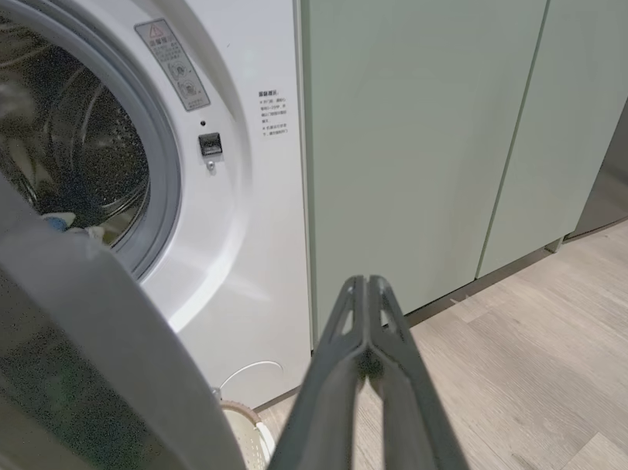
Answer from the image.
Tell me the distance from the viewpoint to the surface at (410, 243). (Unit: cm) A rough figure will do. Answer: About 64 cm from the camera.
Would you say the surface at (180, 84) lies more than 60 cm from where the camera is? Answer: No.
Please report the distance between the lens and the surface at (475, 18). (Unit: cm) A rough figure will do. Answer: 47 cm.
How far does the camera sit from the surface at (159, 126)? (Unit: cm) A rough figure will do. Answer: Looks like 38 cm.
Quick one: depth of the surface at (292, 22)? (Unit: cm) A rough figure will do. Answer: It's about 36 cm away.
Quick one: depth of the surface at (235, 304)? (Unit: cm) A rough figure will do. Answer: The surface at (235, 304) sits about 52 cm away.
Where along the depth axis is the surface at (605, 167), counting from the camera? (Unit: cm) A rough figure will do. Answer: Its depth is about 93 cm.
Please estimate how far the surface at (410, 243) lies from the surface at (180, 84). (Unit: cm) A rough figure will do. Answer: It's about 43 cm.
